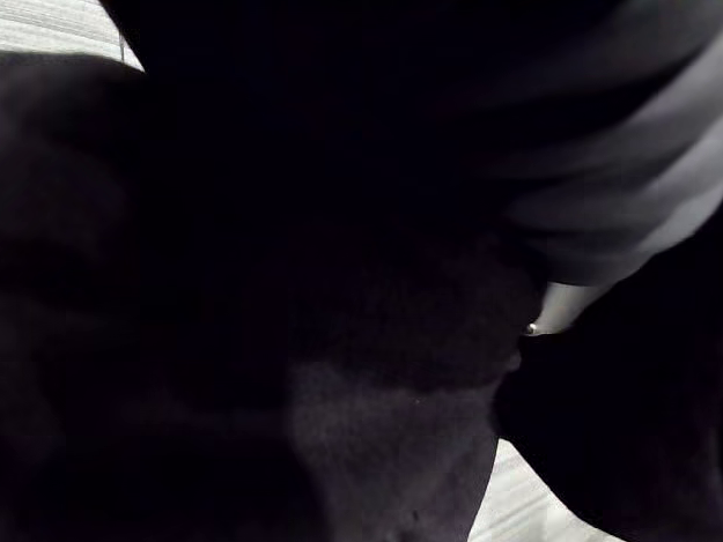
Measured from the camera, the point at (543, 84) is 6.5 centimetres away.
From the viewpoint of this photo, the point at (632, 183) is 8.0 centimetres away.
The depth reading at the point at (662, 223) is 9.3 centimetres.
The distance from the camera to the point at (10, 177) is 9.8 centimetres.
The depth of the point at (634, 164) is 7.4 centimetres.
